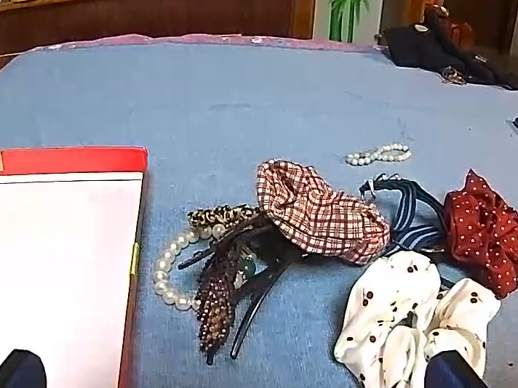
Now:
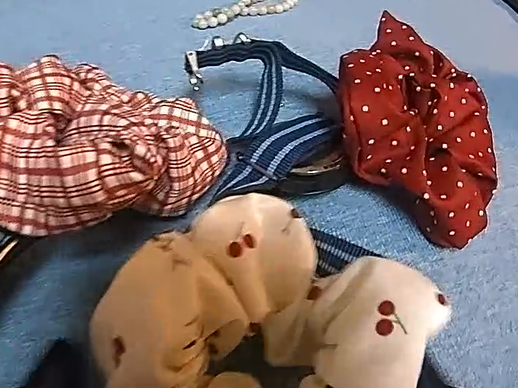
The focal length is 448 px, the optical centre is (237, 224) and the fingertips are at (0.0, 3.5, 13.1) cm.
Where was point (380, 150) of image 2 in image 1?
[465, 243]
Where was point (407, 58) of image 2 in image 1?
[481, 197]
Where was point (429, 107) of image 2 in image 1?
[491, 223]
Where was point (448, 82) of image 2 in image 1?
[502, 211]
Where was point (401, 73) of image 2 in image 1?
[477, 205]
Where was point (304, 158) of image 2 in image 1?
[426, 244]
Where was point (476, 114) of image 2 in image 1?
[515, 229]
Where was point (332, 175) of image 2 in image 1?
[439, 254]
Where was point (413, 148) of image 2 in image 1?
[482, 244]
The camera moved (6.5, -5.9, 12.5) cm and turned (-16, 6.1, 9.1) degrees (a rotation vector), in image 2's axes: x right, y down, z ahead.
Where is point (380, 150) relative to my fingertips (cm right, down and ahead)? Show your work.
Match in image 1: (465, 243)
Lens distortion: significant, but it mostly cancels in the depth
Without the rotation = (465, 243) rotated by (16, -6.1, -9.1) degrees = (405, 86)
Disparity in y = 86 − 150 = -64 px
Pixels from centre = 86 − 224 = -138 px
Depth = (focal length × move down − pixels from centre × move ahead) ÷ disparity = (448 × (-5.9) − (-138) × 12.5) ÷ (-64) = (-2643.2 − (-1725)) ÷ (-64) = -918.2 ÷ (-64) = 14.3 cm
Right of the camera ≈ 4.8 cm
Down from the camera ≈ -2.5 cm
From the fingertips = (right, down, depth) − fingertips = (4.8, -2.5, 14.3) − (0.0, 3.5, 13.1) = (4.8, -6.0, 1.2) cm
Between the fingers? no
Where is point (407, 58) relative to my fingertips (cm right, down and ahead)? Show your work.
Match in image 1: (481, 197)
Lens distortion: too large to triangulate
Depth by eye ≈ 16.8 cm
Right of the camera ≈ 7.1 cm
Down from the camera ≈ -6.9 cm
From the fingertips = (right, down, depth) − fingertips = (7.1, -6.9, 16.8) − (0.0, 3.5, 13.1) = (7.1, -10.4, 3.7) cm
Between the fingers? no
